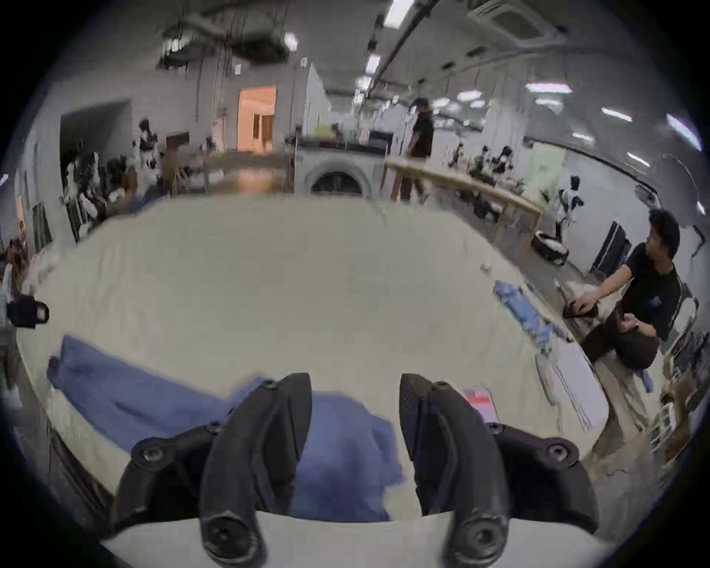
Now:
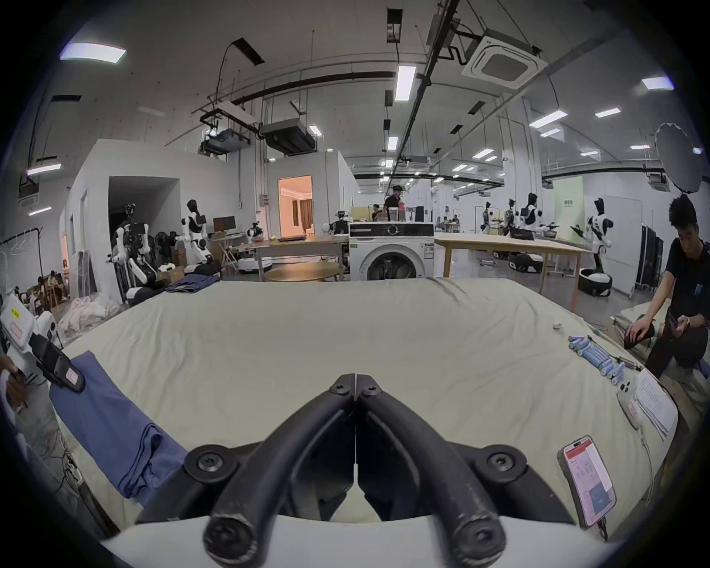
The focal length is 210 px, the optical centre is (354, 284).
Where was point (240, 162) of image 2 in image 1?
[200, 73]
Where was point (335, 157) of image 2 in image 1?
[307, 70]
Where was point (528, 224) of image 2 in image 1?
[495, 173]
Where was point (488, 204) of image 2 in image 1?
[461, 145]
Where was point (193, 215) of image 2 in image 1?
[144, 135]
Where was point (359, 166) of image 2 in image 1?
[333, 82]
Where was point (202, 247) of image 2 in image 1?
[152, 167]
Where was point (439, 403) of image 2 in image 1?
[325, 312]
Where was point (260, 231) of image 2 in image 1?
[213, 146]
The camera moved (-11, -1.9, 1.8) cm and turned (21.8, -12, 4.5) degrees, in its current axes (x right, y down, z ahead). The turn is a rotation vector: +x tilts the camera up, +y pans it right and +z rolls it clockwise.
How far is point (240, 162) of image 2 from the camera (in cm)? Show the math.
Same point in image 1: (200, 73)
Lens distortion: too large to triangulate
Estimated depth ≈ 501.9 cm
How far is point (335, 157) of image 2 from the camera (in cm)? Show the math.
Same point in image 1: (307, 70)
Lens distortion: too large to triangulate
Estimated depth ≈ 561.9 cm
